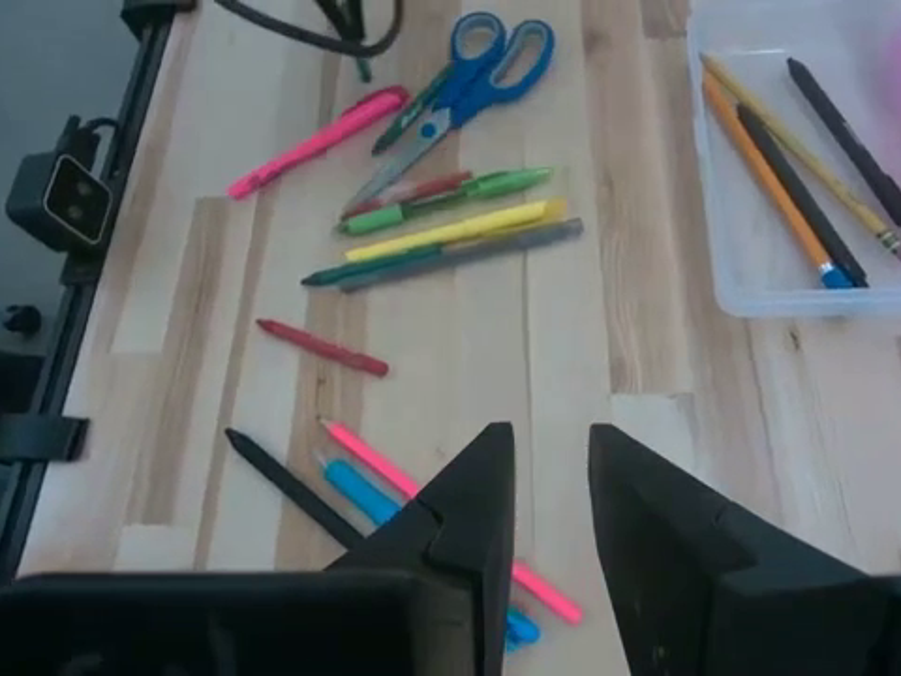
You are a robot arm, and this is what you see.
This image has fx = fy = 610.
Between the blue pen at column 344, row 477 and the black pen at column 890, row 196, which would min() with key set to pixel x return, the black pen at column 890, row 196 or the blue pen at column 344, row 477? the blue pen
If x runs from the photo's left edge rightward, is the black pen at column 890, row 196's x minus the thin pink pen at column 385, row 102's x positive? yes
